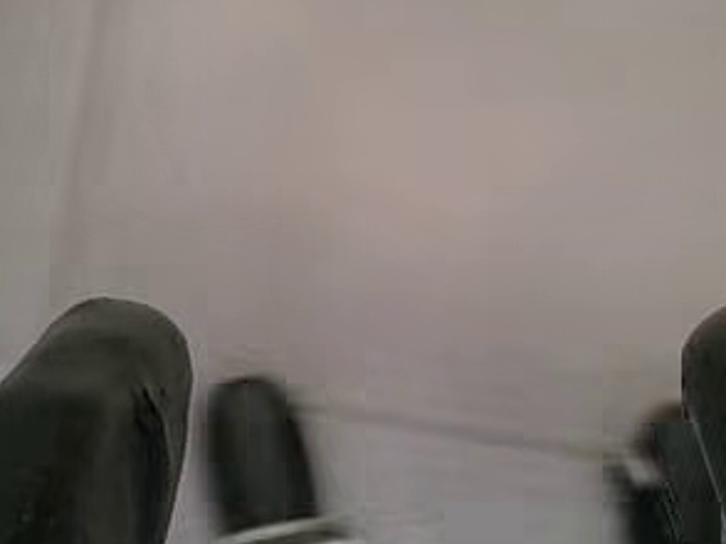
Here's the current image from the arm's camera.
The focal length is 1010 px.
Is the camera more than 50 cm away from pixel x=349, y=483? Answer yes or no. yes
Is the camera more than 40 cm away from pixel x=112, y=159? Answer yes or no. yes
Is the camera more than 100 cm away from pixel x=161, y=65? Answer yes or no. no
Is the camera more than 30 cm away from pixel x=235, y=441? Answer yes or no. yes
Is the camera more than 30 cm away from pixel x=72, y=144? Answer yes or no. yes
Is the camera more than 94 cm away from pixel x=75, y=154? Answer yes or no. no
